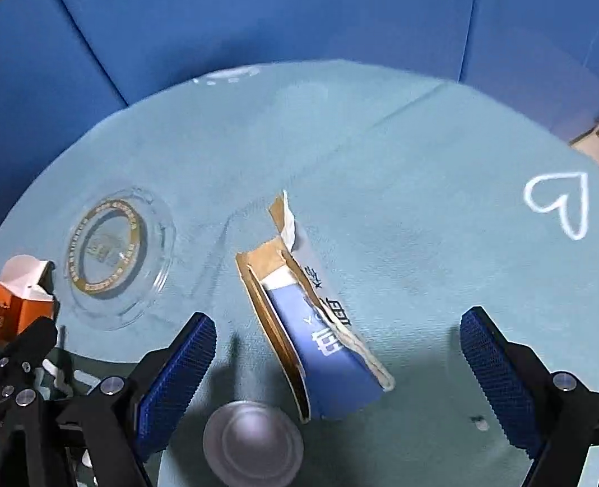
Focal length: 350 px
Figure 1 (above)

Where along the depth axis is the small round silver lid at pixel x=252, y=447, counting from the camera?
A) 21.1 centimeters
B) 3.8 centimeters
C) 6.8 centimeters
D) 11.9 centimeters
D
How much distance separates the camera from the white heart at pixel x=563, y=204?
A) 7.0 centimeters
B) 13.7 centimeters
B
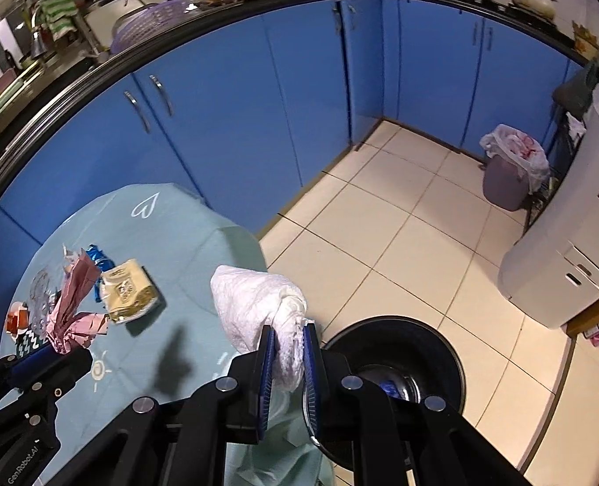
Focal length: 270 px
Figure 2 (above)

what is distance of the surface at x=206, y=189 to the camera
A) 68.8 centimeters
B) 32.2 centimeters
A
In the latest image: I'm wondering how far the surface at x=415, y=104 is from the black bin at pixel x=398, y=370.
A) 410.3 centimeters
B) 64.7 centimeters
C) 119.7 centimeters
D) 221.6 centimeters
C
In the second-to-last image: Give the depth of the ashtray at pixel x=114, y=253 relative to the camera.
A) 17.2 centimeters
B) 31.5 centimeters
A
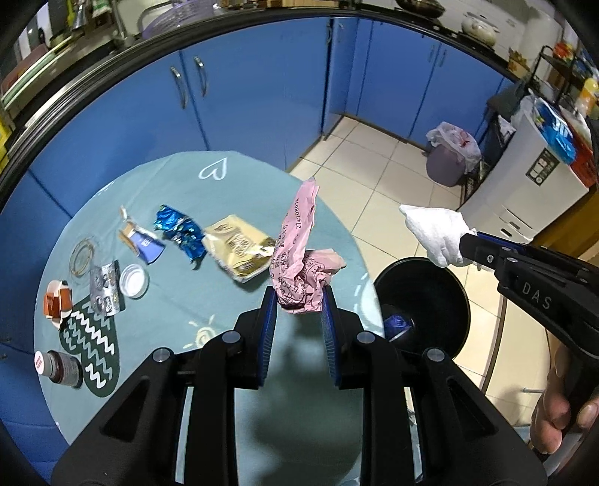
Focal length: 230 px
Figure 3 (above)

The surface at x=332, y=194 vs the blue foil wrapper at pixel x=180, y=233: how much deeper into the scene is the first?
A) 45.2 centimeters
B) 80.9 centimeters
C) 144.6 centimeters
B
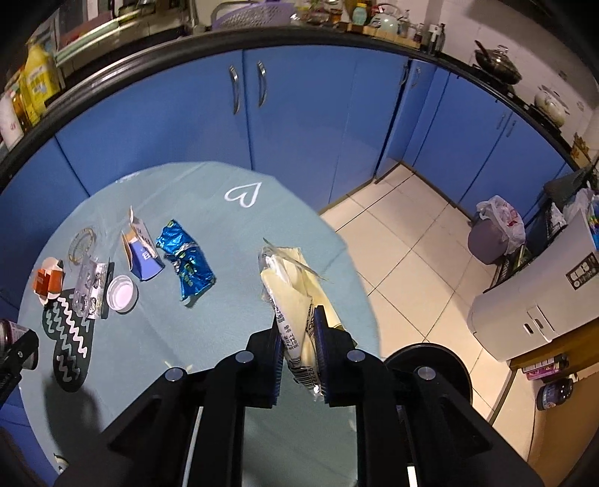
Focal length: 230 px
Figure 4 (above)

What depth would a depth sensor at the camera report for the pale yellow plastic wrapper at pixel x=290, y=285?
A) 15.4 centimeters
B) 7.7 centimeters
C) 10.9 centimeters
C
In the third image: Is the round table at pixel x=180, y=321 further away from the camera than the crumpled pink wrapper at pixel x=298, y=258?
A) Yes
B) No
A
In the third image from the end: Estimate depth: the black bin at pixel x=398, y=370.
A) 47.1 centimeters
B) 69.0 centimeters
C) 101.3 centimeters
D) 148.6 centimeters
A
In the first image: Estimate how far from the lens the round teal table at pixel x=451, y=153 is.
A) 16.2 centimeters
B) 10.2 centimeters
A
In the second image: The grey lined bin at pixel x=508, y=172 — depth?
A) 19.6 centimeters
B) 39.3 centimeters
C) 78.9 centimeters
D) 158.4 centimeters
C
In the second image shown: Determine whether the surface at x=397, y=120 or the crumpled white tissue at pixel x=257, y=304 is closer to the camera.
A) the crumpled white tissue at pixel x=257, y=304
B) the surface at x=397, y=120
A
